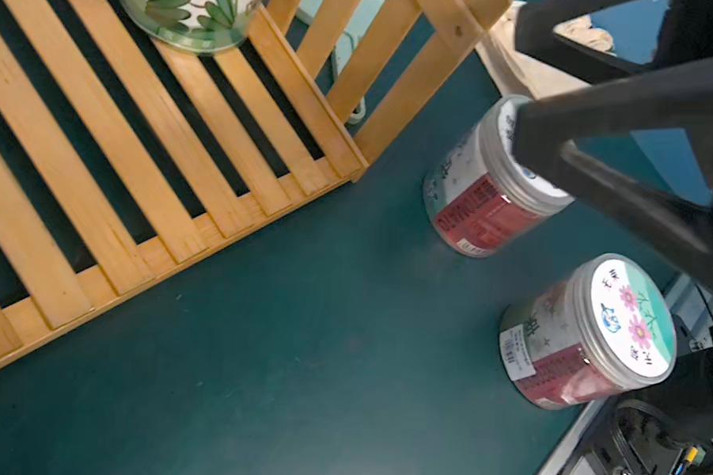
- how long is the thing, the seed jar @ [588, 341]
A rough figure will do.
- 11 centimeters
